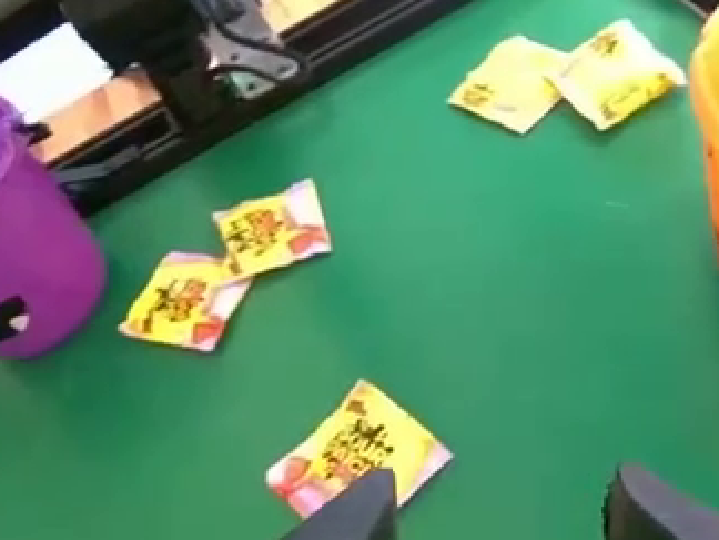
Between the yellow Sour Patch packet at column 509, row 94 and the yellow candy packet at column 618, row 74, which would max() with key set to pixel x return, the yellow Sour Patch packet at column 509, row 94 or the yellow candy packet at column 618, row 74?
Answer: the yellow candy packet
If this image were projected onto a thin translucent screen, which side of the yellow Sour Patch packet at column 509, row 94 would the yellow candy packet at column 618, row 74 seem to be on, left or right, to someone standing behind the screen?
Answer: left
